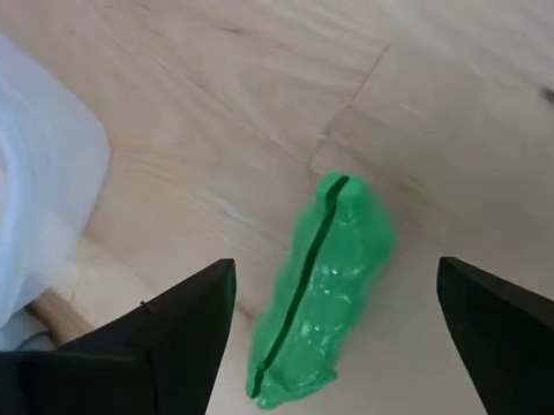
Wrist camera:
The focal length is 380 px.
**Question:** Where along the depth axis is the green pod at (326, 287), counting from the camera? I need it in metres.
**Answer:** 0.111 m

**Question:** Where along the depth axis is the spot at (549, 236), counting from the camera? I need it in metres.
**Answer:** 0.106 m

**Question:** Where along the depth axis is the spot at (62, 55), counting from the camera? I need it in metres.
**Answer:** 0.164 m

**Question:** Where along the depth axis is the spot at (440, 191), counting from the camera? I need it in metres.
**Answer:** 0.116 m

**Question:** Where along the depth axis is the spot at (43, 246), counting from the camera? I need it in metres.
**Answer:** 0.201 m

